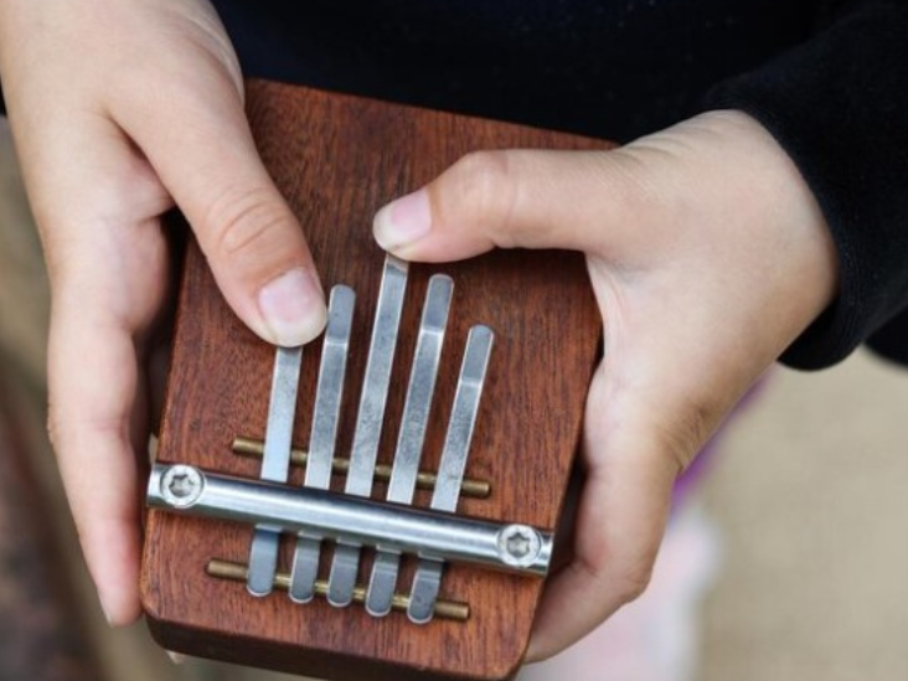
depth at the brass rod at (320, 591) (millimetres) = 481
the brass rod at (320, 591) estimated length (millimetres) = 53
measured depth of the wooden kalimba body (millimetres) = 487
the metal tine at (370, 419) depth (from camera) (millimetres) = 487
point-to-point distance the brass rod at (320, 591)–the wooden kalimba body at (372, 431) (millimetres) = 33
